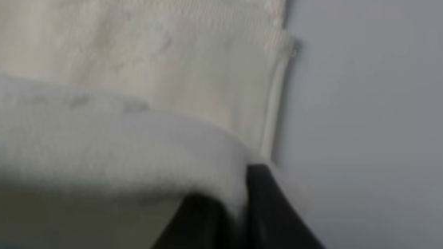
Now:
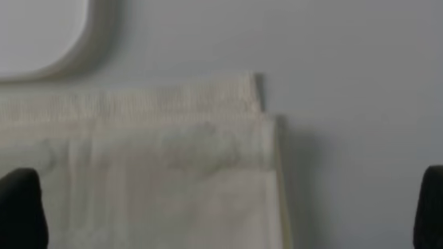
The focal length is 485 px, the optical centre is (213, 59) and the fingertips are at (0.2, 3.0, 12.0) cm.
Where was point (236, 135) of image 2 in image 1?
[253, 40]
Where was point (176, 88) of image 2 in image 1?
out of view
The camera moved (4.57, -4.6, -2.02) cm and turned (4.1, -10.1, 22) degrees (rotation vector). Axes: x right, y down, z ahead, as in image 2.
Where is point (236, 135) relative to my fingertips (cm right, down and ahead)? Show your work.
Same point in image 1: (253, 40)
Lens distortion: small
With the camera's turn undone = (253, 40) rotated by (-4.1, 10.1, -22) degrees = (335, 43)
Disparity in x = 335 - 236 = 99 px
Pixels from centre = 335 - 213 = 122 px
Depth = (focal length * move right - pixels from centre * move ahead) / disparity = (485 * 4.57 - 122 * (-2.02)) / 99 = (2216.45 - (-246.44)) / 99 = 2462.89 / 99 = 24.9 cm
Right of the camera = (x - centre x) * depth / focal length = (236 - 213) * 24.9 / 485 = 1.2 cm
Down from the camera = (y - centre y) * depth / focal length = (135 - 59) * 24.9 / 485 = 3.9 cm
Offset = (right, down, depth) - fingertips = (1.2, 3.9, 24.9) - (0.2, 3.0, 12.0) = (1.0, 0.9, 12.9) cm
Would the fingertips close on that exact spot? no
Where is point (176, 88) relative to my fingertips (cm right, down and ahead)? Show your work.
Same point in image 1: out of view, so can't triangulate
Depth ≈ 26.4 cm
Right of the camera = (x - centre x) * depth / focal length = (176 - 213) * 26.4 / 485 = -2.0 cm
Down from the camera = (y - centre y) * depth / focal length = (88 - 59) * 26.4 / 485 = 1.6 cm
Offset = (right, down, depth) - fingertips = (-2.0, 1.6, 26.4) - (0.2, 3.0, 12.0) = (-2.2, -1.4, 14.4) cm
Would the fingertips close on that exact spot? no
